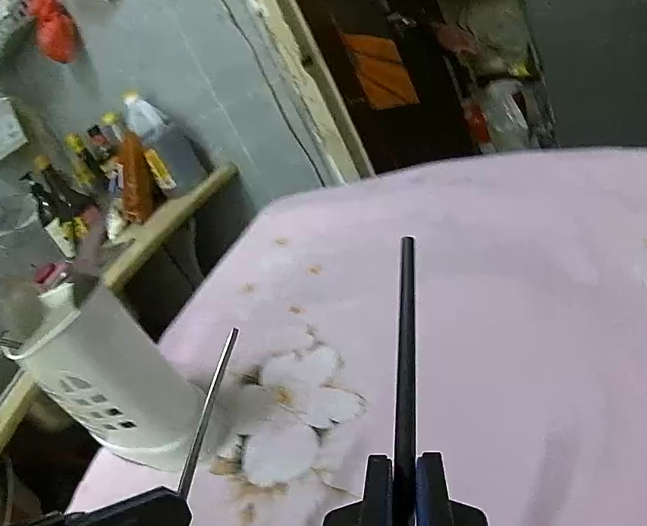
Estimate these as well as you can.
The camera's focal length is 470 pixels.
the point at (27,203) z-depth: 103.1 cm
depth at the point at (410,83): 148.5 cm
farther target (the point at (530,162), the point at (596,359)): The point at (530,162)
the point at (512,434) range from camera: 19.2 cm
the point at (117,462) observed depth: 32.2 cm
